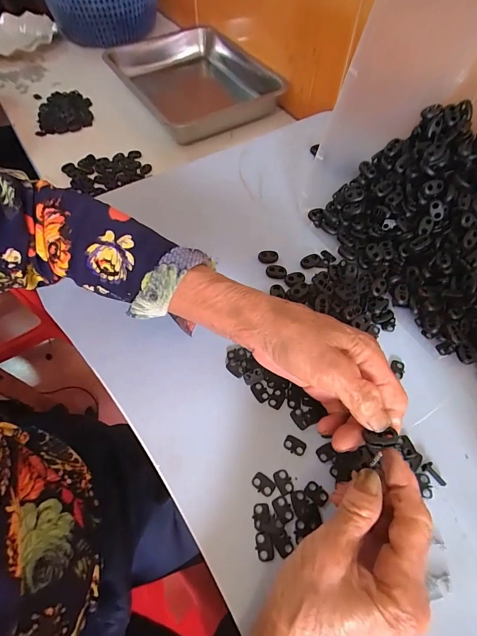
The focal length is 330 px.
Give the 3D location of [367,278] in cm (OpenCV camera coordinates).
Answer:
(13.4, -4.0, 34.7)

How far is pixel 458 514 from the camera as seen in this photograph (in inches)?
10.12

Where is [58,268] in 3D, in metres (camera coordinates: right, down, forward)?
(-0.145, -0.040, 0.271)

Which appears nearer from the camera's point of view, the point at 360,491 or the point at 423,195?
the point at 360,491

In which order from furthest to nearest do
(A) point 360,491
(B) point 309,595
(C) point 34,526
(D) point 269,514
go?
(C) point 34,526
(D) point 269,514
(A) point 360,491
(B) point 309,595

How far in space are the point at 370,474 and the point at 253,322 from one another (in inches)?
4.86

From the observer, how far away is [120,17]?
0.770m

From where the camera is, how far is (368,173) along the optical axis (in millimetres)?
379

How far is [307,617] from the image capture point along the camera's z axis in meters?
0.174

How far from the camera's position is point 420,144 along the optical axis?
0.354 m

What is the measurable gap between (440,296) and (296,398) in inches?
6.97

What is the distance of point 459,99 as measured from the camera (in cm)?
35.9

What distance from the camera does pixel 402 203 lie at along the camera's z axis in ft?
1.175

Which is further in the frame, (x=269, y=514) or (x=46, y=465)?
(x=46, y=465)

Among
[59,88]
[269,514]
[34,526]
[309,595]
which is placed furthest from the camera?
[59,88]

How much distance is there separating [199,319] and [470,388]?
0.819 feet

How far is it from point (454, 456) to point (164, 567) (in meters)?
0.346

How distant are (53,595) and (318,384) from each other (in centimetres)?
27.9

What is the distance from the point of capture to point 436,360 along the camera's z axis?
0.315 meters

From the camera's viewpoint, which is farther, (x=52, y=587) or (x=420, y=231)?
(x=420, y=231)

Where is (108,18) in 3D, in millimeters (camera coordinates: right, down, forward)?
(-282, -647, 740)

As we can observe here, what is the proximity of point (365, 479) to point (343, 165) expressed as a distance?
1.232 ft

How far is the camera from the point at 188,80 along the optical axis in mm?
760
